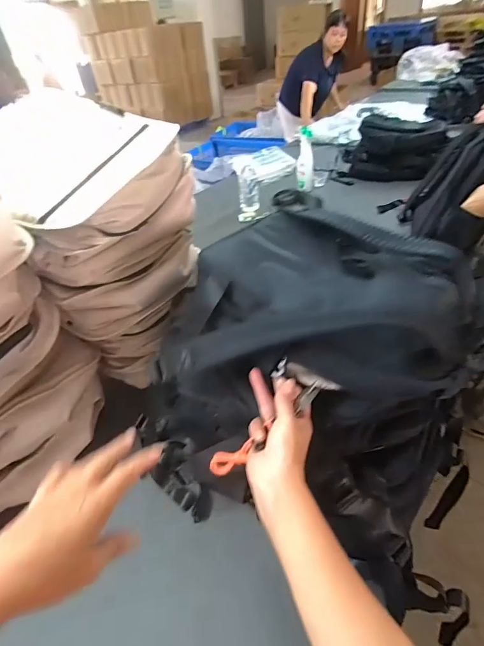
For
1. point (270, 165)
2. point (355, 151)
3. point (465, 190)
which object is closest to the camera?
point (465, 190)

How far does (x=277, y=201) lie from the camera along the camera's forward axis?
679mm

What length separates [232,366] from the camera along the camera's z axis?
0.473 meters

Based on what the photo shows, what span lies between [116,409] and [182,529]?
28.7cm

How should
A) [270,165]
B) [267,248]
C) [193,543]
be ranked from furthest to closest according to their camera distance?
[270,165]
[193,543]
[267,248]

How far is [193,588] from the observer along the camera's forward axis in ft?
1.982

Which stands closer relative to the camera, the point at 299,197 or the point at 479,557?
the point at 299,197

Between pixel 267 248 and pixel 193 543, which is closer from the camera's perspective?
pixel 267 248

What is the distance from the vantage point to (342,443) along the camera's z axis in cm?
44.7

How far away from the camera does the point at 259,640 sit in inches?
22.72

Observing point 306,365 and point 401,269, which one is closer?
point 306,365

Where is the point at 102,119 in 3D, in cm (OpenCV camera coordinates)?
(-24.4, -35.7, 64.6)

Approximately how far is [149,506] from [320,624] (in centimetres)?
40.7

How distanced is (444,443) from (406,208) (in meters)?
1.011

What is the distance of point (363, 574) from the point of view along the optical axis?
50.9cm

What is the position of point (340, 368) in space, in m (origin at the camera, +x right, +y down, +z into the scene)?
(0.116, 0.054, 0.435)

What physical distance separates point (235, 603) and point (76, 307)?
1.830 ft

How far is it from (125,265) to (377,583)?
0.600m

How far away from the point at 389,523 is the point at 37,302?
23.87 inches

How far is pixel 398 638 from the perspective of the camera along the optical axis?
288 millimetres

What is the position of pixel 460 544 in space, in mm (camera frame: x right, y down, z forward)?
(726, 735, 1224)

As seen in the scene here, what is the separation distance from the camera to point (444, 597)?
48.2cm

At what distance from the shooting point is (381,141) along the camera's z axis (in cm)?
174.5
